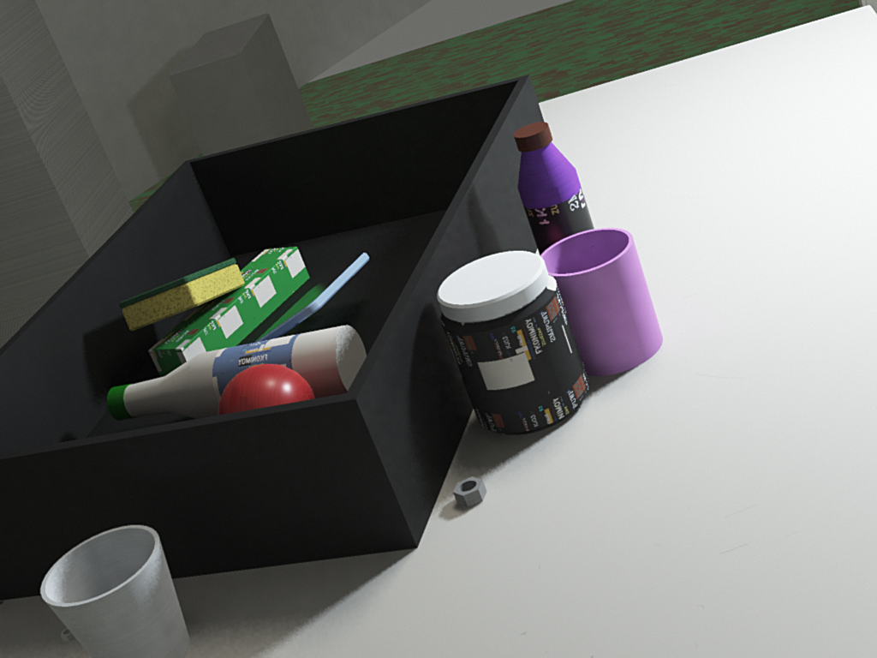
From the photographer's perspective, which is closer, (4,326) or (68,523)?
(68,523)

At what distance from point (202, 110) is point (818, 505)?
3.723 metres

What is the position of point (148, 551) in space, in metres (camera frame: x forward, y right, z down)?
(0.930, -0.191, 0.147)

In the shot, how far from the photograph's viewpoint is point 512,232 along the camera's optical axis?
1256mm

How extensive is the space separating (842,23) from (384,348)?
0.888m

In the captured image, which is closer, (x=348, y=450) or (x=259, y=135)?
(x=348, y=450)

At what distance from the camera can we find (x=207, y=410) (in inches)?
46.47

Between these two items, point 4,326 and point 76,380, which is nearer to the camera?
point 76,380

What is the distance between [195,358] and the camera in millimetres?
1191

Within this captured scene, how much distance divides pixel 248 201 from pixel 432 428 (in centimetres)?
60.6

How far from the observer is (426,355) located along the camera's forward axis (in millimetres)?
1016

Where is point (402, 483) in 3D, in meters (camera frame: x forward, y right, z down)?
(0.938, -0.024, 0.103)

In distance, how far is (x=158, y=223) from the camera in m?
1.450

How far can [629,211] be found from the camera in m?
1.325

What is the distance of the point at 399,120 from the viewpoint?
144.3 cm

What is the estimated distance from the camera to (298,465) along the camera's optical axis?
93.2 centimetres

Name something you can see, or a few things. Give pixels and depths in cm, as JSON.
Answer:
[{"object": "box", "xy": [233, 309], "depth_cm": 134.2}, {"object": "jar", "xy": [512, 343], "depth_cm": 98.7}]

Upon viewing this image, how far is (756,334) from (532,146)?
24.4 cm
